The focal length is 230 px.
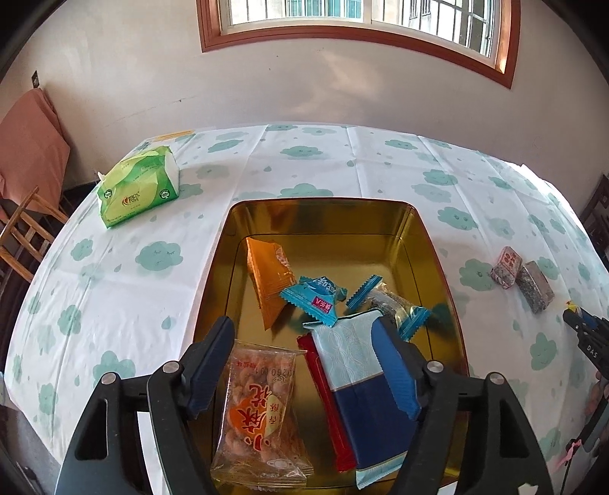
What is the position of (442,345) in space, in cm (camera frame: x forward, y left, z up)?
(14.8, -10.7, -6.6)

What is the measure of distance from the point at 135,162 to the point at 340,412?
377 mm

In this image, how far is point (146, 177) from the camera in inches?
10.10

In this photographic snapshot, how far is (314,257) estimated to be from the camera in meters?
0.23

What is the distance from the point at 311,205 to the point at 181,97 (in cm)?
124.6

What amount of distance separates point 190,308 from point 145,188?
0.629ft

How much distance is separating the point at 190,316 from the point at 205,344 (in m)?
0.13

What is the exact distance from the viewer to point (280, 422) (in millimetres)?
107

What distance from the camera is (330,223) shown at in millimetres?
231

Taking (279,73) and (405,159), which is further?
(279,73)

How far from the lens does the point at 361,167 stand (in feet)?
1.08

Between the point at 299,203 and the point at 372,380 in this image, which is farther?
the point at 299,203

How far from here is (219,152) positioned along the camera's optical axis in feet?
1.24

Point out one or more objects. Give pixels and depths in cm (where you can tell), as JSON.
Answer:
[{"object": "red bar", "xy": [327, 403], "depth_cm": 13.7}, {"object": "blue-and-white packet", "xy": [357, 385], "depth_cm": 13.0}, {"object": "gold tin", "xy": [427, 245], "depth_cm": 17.7}, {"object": "blue candy", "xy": [313, 299], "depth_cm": 16.7}, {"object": "green tissue pack", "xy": [139, 187], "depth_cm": 25.7}, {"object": "wooden chair", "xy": [23, 236]}]

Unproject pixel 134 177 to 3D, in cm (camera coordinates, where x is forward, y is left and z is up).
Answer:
(25.4, 23.8, 11.5)

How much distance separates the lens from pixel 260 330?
0.18 metres

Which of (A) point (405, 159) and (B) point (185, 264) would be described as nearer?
(B) point (185, 264)

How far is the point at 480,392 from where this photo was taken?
5.6 centimetres
